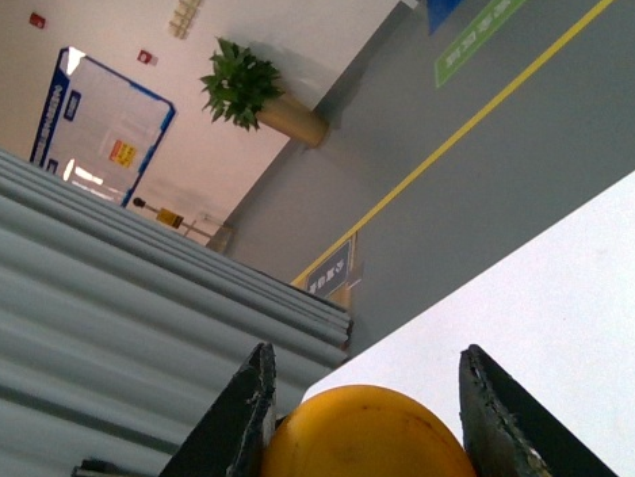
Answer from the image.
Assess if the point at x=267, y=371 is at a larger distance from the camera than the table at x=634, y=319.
No.
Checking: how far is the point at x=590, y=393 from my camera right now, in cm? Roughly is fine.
42 centimetres.
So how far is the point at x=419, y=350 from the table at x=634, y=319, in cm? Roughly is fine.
27 centimetres.
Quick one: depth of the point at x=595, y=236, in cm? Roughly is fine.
49 centimetres.
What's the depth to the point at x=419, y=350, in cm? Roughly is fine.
64 centimetres.
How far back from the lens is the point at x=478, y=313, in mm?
576 millimetres.
